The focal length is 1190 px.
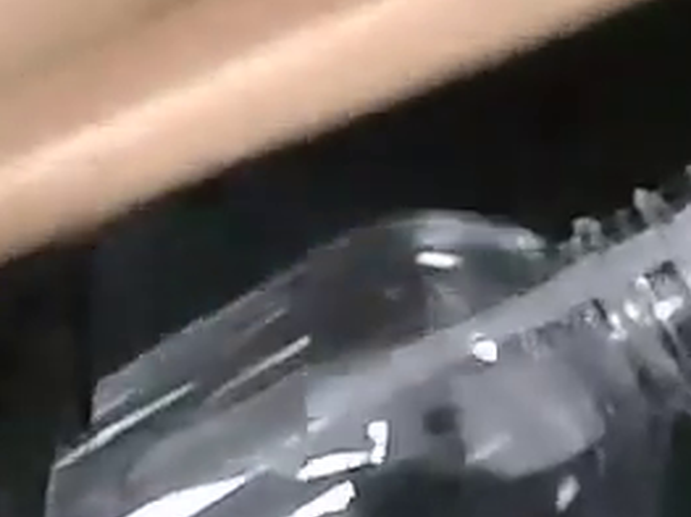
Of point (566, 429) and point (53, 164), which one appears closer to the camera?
point (53, 164)

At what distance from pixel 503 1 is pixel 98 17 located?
69 mm

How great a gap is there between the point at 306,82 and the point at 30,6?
2.61 inches

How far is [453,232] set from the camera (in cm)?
13.2

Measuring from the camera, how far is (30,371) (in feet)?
0.361

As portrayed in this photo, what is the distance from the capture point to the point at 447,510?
144 millimetres

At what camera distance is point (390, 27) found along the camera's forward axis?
0.076 m

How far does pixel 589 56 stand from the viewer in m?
0.123

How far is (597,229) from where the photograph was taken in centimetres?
13.0

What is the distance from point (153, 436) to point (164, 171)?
0.071m

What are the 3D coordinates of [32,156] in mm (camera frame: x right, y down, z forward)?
(-22, -7, 83)

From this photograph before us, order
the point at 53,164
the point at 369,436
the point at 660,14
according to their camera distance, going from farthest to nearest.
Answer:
the point at 369,436
the point at 660,14
the point at 53,164

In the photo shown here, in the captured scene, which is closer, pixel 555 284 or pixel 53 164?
pixel 53 164

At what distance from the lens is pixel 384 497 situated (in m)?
0.144

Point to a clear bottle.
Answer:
[277,442]

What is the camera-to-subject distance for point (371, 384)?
139 mm

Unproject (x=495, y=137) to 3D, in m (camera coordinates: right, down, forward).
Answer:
(0.016, -0.013, 0.128)
